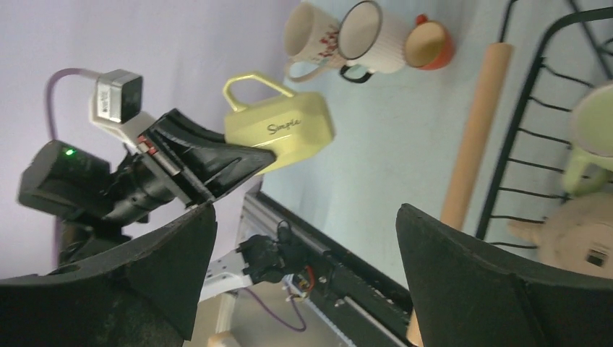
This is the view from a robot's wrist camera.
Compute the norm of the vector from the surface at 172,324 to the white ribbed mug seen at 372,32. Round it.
Looks like 19in.
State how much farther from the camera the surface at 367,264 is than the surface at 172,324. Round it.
18in, approximately.
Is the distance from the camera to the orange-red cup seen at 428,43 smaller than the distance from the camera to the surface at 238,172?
no
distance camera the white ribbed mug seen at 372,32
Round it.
19in from the camera.
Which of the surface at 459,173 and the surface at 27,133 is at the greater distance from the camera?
Looks like the surface at 27,133.
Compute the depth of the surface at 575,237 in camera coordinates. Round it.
I'd say 10in.
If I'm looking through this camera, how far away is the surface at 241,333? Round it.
Depth: 36in.
